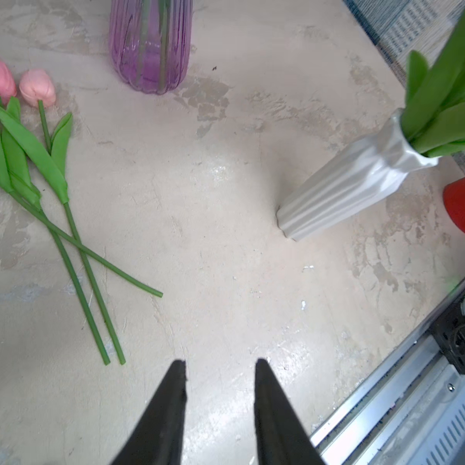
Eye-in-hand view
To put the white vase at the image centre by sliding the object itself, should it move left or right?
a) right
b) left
b) left
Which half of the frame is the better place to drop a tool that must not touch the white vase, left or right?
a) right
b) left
b) left
